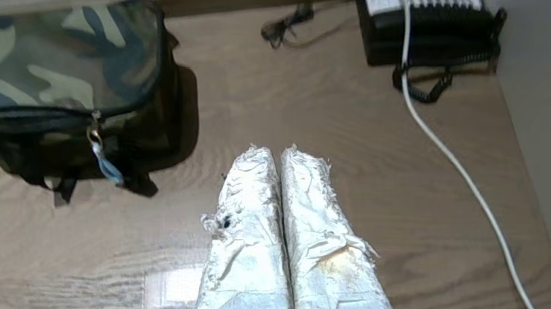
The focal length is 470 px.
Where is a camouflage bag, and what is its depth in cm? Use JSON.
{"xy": [60, 93], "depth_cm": 65.3}
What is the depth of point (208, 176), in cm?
77.4
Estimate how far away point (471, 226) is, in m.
0.700
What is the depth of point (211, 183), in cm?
76.5
